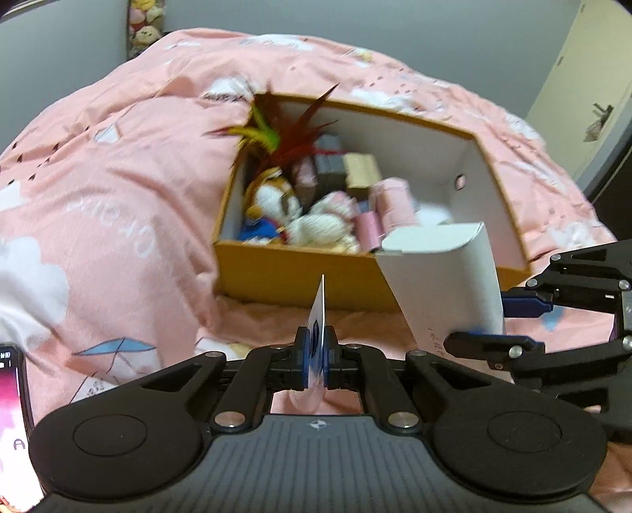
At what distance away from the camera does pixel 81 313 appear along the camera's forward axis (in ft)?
0.456

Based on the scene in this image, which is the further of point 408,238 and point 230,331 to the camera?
point 230,331

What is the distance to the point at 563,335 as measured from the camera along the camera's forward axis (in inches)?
8.87

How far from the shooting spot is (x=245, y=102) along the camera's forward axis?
1.558 ft

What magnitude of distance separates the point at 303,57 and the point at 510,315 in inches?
25.89

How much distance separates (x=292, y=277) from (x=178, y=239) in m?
0.100

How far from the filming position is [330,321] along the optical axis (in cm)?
28.8

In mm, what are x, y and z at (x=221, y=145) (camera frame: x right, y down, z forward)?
(-112, -138, 311)

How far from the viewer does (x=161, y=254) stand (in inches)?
7.87

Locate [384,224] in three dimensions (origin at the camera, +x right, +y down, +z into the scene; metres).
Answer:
(0.066, -0.037, 0.280)

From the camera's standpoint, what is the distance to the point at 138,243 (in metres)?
0.184

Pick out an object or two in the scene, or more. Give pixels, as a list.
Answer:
- thin white card (318, 315)

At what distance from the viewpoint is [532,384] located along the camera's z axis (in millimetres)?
98

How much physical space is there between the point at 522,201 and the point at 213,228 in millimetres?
436

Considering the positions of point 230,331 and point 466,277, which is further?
point 230,331

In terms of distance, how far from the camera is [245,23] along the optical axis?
4.838 feet

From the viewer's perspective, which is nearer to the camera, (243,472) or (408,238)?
(243,472)

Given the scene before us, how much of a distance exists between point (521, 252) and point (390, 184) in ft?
0.521
